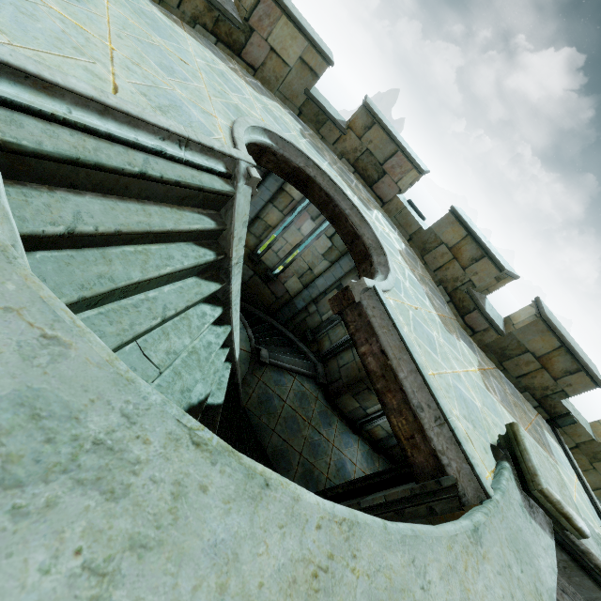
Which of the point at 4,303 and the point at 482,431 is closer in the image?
the point at 4,303

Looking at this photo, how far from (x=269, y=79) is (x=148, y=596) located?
881 cm

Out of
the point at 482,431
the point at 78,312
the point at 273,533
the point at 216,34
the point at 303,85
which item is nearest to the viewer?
the point at 273,533

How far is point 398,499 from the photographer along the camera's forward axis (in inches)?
132

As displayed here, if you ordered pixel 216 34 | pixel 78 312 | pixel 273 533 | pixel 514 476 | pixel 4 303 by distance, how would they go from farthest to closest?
pixel 216 34 > pixel 514 476 > pixel 78 312 > pixel 273 533 > pixel 4 303

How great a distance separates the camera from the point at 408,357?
12.1 feet

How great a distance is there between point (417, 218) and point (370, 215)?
2.17 metres

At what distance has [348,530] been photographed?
156 centimetres

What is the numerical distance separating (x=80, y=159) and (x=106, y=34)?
209 cm

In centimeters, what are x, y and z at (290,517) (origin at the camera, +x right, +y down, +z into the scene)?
(-5, 100, 138)

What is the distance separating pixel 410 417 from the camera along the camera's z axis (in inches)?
138

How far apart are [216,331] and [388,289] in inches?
102

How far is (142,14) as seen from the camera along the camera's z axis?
13.9 ft

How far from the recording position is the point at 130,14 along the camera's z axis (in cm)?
396

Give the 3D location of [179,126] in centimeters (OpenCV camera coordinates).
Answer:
(-116, -167, 289)

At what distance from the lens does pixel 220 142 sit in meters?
3.32

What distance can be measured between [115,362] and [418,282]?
6.34 meters

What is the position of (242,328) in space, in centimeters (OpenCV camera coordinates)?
(-165, 79, 856)

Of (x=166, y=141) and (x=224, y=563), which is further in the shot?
(x=166, y=141)

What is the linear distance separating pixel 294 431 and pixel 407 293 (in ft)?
15.3

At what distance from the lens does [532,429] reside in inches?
239

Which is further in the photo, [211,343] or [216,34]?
[216,34]

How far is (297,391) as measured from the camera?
8.62 metres
